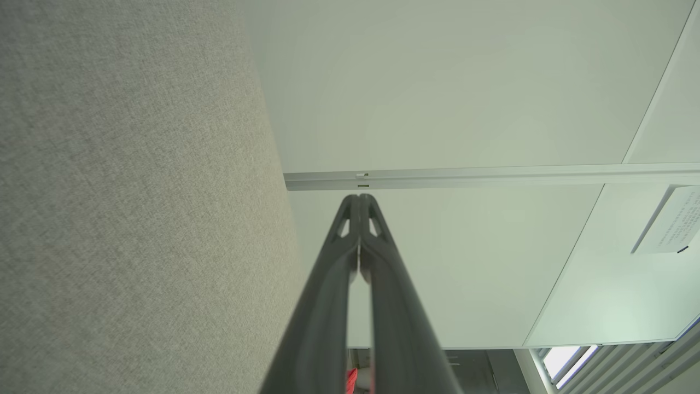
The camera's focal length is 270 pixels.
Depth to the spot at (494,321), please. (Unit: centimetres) around 111.6cm
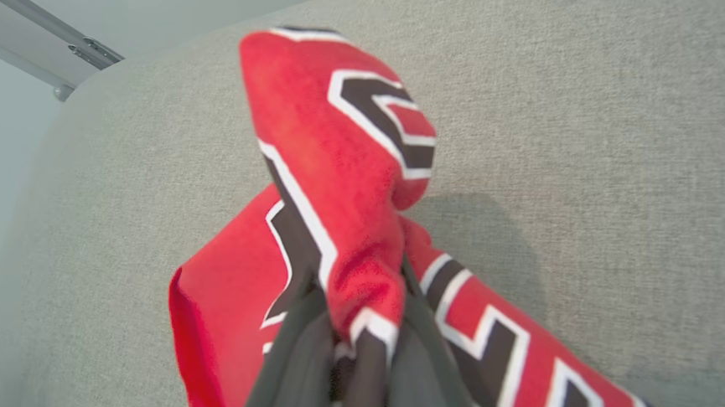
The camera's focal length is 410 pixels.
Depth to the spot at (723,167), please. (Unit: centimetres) around 17.9cm
